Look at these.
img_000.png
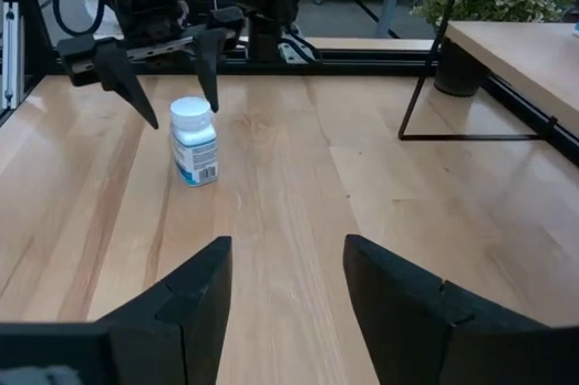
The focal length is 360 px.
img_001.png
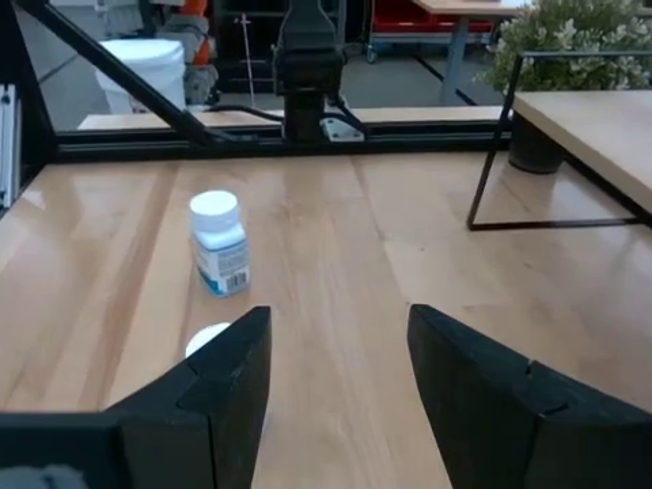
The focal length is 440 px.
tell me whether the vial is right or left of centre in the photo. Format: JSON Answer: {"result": "left"}
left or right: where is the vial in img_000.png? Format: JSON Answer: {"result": "left"}
